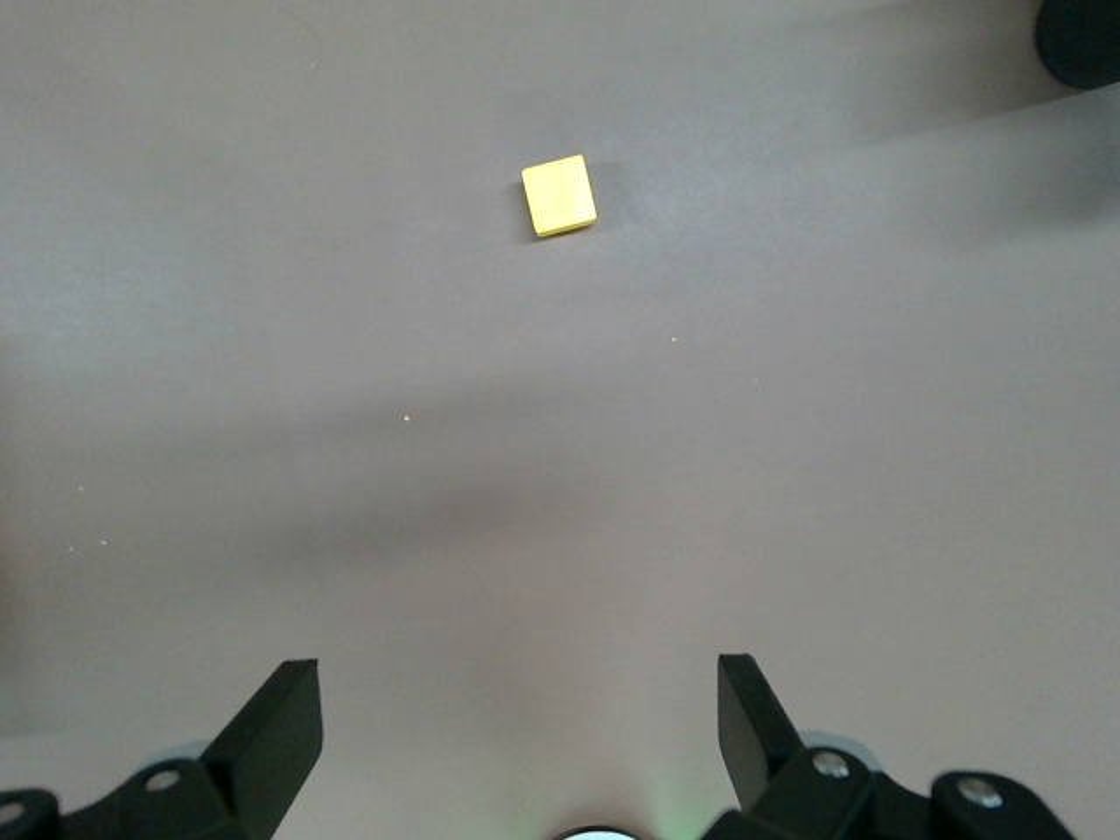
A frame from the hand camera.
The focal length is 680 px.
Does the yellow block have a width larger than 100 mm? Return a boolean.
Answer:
false
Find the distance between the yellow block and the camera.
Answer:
522 mm
